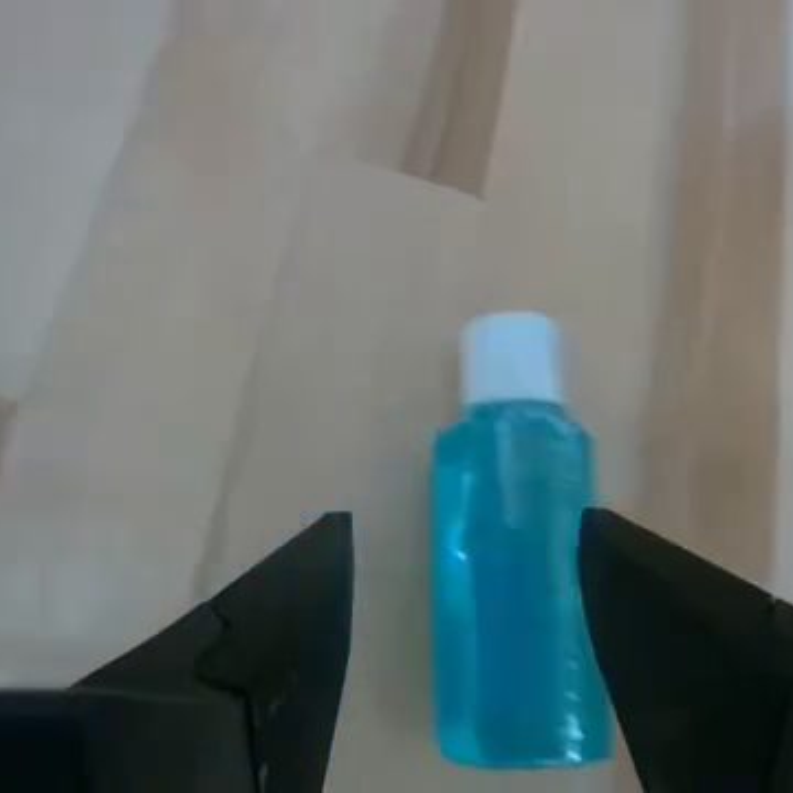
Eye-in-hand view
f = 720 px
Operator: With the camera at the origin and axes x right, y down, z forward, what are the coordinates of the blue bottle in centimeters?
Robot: (2.0, 5.2, 12.9)
